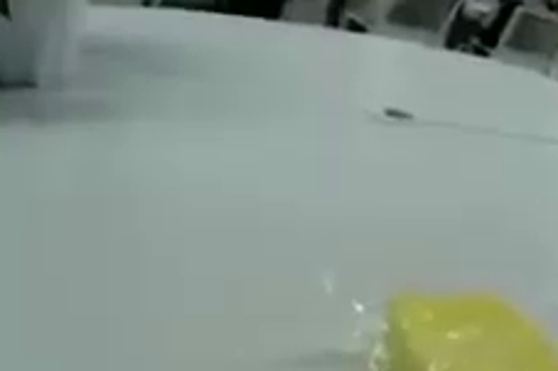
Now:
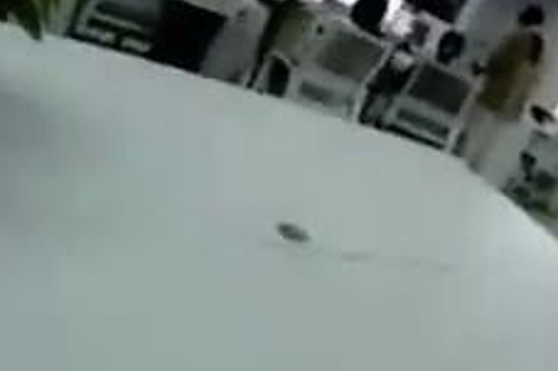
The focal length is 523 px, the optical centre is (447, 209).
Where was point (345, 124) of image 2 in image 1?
[429, 48]
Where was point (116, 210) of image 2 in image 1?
[236, 104]
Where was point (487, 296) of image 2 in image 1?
out of view
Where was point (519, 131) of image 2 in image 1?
out of view
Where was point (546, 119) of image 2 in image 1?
out of view
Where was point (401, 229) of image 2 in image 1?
[498, 115]
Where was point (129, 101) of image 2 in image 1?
[226, 41]
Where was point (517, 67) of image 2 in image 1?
out of view
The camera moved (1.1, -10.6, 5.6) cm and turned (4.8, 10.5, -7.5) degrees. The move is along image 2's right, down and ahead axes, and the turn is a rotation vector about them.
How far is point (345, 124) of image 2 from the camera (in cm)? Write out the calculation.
Match in image 1: (429, 48)
Lens distortion: too large to triangulate
Depth ≈ 115.8 cm
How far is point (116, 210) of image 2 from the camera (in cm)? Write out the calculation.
Match in image 1: (236, 104)
Lens distortion: too large to triangulate
Depth ≈ 42.6 cm
